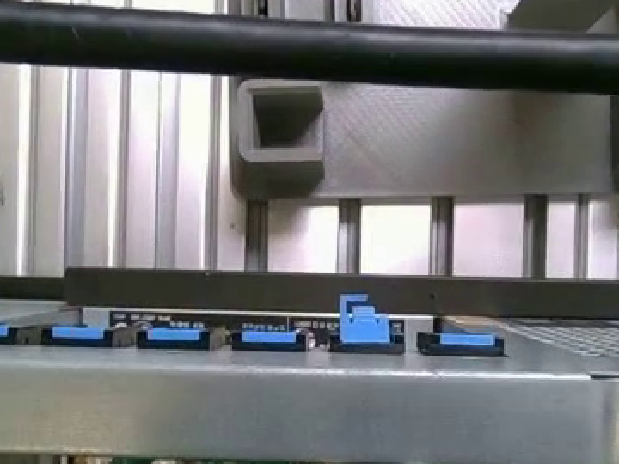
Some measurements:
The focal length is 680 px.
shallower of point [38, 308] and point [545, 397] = Point [545, 397].
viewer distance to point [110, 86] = 29.7 centimetres.
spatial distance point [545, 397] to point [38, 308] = 19.1 centimetres.
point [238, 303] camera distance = 27.4 centimetres.
